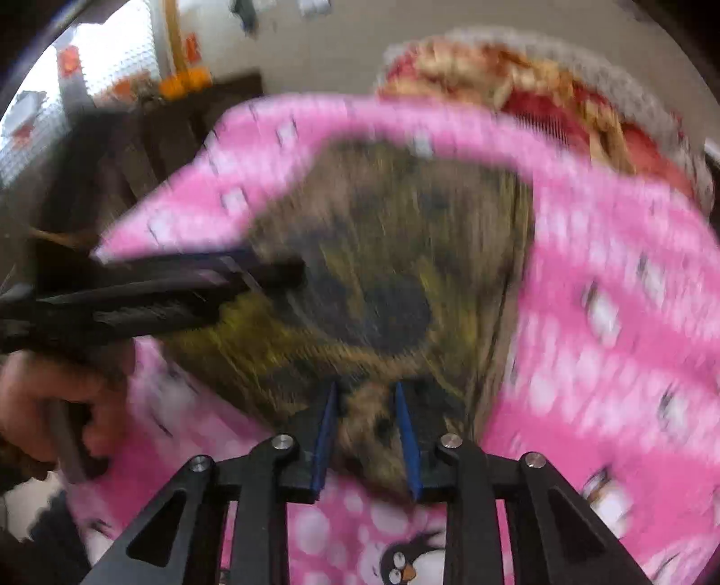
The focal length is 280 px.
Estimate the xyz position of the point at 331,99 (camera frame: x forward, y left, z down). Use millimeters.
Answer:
(338, 48, -343)

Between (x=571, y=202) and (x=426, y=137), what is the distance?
0.591ft

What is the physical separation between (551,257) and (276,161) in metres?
0.346

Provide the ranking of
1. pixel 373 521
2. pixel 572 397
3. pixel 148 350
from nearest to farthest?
pixel 373 521 < pixel 572 397 < pixel 148 350

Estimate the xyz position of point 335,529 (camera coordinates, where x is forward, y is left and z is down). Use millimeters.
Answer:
(94, 11, 92)

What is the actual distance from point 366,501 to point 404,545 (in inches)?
1.10

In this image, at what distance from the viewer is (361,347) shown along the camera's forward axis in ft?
0.449

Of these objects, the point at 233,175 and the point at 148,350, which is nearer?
the point at 148,350

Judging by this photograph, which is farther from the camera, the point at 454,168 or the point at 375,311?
the point at 454,168

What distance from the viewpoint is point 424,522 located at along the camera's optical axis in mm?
94

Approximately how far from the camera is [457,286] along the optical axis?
0.520 feet

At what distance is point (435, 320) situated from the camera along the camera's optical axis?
14.5cm

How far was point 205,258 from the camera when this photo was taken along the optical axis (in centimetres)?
11.0

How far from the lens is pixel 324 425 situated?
3.33 inches

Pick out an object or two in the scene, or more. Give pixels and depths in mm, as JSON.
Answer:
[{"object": "garment", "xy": [396, 252], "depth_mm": 179}]

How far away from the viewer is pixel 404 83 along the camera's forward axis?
424 mm

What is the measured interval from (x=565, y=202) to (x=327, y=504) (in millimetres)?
316

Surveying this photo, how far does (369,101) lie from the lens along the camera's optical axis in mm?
342
